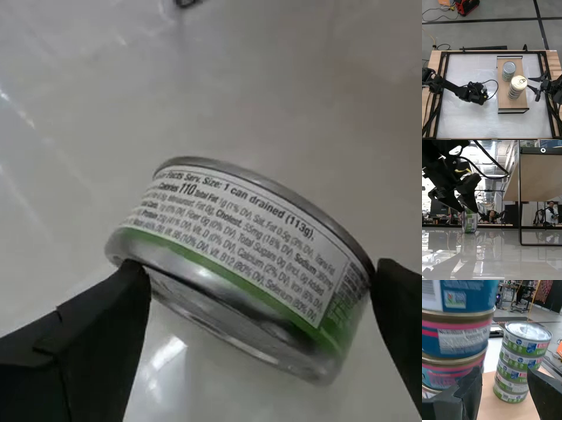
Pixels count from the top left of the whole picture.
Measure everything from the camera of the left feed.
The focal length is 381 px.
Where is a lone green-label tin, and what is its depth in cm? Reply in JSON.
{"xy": [239, 260], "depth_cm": 8.9}
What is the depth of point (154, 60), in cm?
26.0
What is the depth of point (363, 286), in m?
0.103
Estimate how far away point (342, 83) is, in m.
0.244
